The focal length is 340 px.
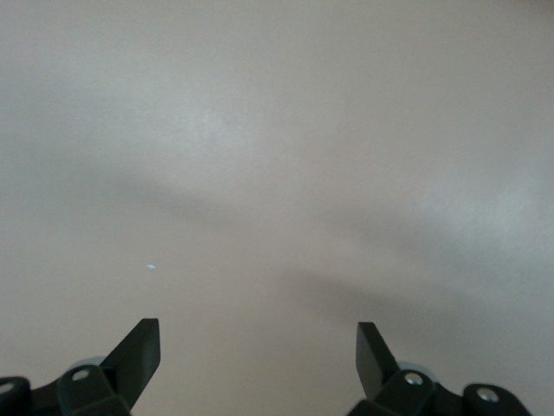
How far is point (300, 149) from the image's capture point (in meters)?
0.34

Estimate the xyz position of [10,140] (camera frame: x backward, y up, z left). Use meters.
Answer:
(-0.369, 0.079, 0.298)

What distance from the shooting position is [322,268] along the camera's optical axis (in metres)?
0.35

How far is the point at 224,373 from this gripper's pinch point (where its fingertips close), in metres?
0.25

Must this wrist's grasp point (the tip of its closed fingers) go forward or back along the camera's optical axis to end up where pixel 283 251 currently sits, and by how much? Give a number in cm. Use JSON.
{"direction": "forward", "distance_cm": 19.3}

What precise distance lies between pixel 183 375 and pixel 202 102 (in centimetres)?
30.4

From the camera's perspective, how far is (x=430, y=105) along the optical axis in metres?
0.33

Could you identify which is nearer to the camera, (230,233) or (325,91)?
(325,91)

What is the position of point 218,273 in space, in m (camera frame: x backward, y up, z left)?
(-0.366, -0.067, 0.067)

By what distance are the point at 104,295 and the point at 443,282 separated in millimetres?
372

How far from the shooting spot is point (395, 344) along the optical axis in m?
0.36

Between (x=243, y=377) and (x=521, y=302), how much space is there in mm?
306

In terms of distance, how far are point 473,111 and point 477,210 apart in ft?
0.32

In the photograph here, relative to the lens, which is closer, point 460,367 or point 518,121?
point 518,121

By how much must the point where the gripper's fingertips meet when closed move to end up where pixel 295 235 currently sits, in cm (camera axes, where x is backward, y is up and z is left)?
(-19.0, 3.8, -2.7)

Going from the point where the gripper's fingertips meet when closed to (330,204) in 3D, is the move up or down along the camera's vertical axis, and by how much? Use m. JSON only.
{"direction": "up", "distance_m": 0.069}

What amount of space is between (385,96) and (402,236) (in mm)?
141

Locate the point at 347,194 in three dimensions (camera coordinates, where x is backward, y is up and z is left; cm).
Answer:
(-34.4, 1.8, -7.0)

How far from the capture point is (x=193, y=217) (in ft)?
1.19

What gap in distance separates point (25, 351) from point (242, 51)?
1.396 feet

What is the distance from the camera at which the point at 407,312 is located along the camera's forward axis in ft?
1.16

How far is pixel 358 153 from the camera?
339 millimetres

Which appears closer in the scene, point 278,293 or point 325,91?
point 325,91

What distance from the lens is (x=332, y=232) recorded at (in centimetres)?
35.0

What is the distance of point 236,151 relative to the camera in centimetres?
34.9
